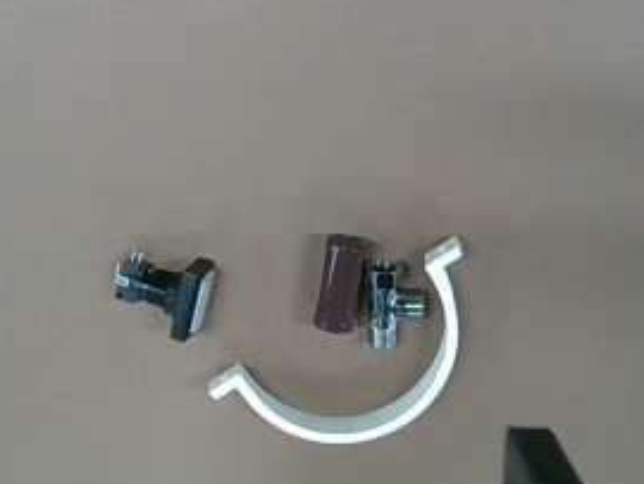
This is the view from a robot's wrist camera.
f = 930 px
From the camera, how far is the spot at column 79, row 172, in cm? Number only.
62.2
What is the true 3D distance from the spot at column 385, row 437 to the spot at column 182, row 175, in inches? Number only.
9.2
